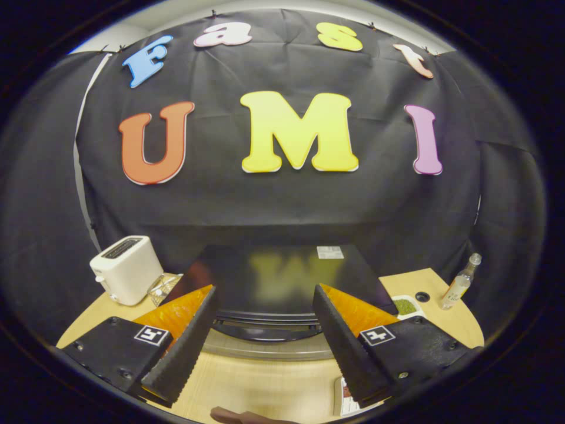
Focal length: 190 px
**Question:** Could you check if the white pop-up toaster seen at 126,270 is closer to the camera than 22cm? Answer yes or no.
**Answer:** no

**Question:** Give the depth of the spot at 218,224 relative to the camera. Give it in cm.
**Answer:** 55.2

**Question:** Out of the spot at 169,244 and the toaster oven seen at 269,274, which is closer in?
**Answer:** toaster oven seen at 269,274

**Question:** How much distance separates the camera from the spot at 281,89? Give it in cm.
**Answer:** 47.2

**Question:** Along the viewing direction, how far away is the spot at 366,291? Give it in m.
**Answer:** 0.231

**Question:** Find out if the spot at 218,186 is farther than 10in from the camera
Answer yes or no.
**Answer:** yes

